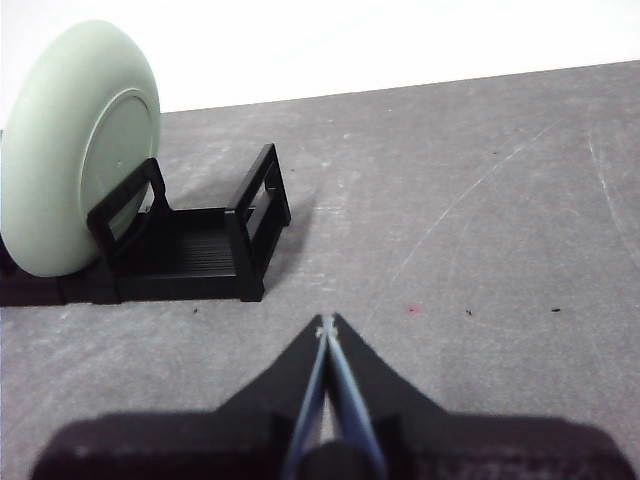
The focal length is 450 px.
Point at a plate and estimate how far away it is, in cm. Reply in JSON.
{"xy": [83, 124], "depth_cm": 28.9}
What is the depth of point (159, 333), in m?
0.327
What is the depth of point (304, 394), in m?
0.085
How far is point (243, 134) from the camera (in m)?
0.660
